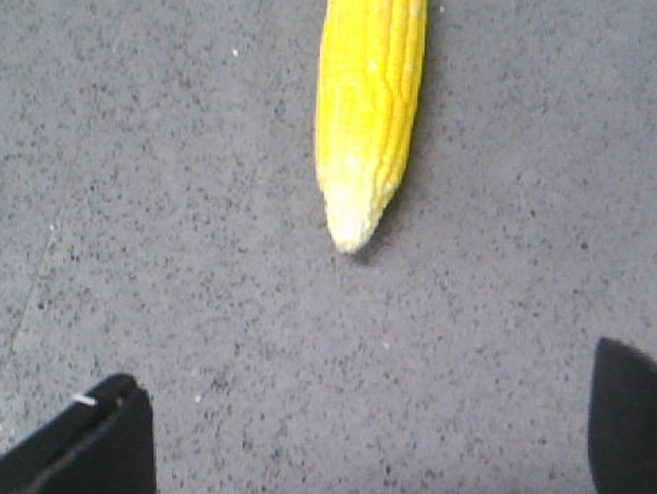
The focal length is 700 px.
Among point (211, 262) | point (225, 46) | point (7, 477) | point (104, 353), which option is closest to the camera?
point (7, 477)

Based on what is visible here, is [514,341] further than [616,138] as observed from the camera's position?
No

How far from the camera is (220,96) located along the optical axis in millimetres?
364

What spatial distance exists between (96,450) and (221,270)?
0.214m

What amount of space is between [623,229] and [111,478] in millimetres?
278

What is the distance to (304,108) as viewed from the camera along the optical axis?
0.360m

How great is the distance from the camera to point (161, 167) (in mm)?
339

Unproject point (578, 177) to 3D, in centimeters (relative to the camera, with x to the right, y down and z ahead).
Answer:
(12.1, -3.4, 33.7)

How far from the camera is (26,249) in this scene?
1.034 ft

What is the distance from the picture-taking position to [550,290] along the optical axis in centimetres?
30.3

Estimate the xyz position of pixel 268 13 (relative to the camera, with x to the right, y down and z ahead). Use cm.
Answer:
(-3.4, -13.2, 39.9)

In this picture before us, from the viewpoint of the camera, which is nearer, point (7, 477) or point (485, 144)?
point (7, 477)

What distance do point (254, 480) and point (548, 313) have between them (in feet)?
0.450

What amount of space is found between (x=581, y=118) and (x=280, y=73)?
15.9cm

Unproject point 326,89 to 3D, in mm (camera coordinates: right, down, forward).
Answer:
(-1, -71, 319)

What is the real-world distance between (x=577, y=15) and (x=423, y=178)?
15.5 cm

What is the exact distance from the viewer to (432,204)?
328 mm

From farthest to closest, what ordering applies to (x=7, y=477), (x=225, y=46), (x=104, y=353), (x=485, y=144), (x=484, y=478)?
(x=225, y=46), (x=485, y=144), (x=104, y=353), (x=484, y=478), (x=7, y=477)

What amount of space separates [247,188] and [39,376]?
118 millimetres

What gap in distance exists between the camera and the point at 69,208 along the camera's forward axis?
1.071 feet

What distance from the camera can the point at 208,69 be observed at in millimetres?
375

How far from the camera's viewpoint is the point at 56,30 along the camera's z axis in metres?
0.390

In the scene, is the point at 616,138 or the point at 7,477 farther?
the point at 616,138
